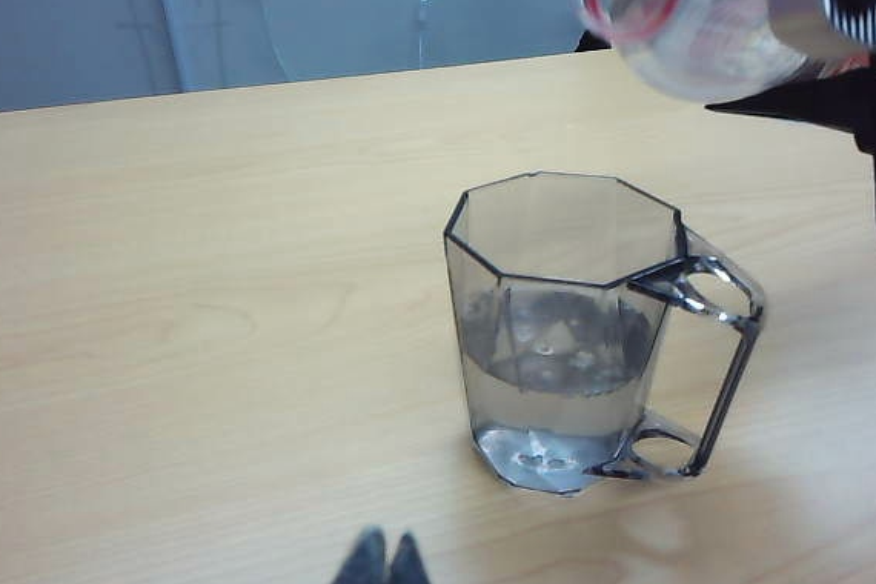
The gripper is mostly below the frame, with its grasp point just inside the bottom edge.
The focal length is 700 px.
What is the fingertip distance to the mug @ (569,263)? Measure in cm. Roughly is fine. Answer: approx. 19 centimeters
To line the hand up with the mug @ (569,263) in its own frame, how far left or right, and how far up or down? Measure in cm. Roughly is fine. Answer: 5 centimeters to the right; 5 centimeters down
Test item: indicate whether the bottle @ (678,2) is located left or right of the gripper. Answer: right
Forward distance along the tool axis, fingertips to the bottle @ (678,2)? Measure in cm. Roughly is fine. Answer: approx. 17 centimeters
